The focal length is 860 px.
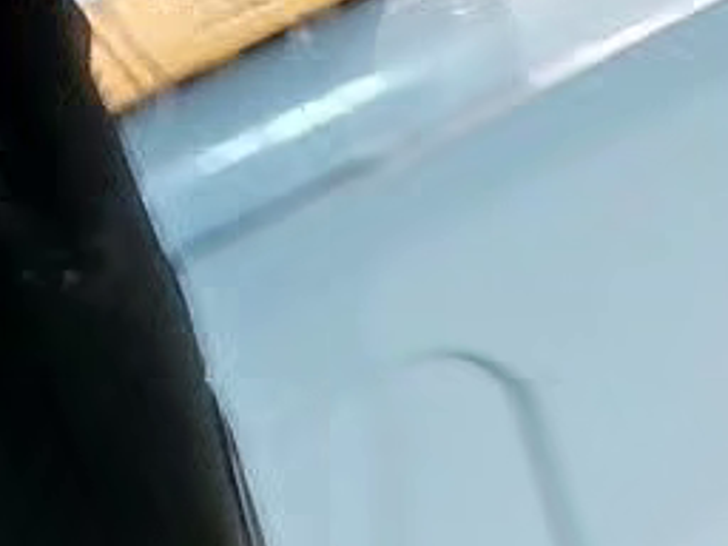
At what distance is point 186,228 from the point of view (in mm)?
130

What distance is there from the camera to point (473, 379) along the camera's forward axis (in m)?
0.185

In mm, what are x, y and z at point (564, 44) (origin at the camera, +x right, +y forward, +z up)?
(31, 149, 38)

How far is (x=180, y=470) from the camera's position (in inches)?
3.08

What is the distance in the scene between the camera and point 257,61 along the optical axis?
131 mm

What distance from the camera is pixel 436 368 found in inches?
7.02

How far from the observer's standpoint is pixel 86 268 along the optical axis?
0.209 feet

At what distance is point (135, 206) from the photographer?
7.0cm

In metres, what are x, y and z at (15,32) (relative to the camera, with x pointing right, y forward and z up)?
(-0.023, 0.054, 0.016)

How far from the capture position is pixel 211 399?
0.277 ft

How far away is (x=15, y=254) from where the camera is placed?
0.059m
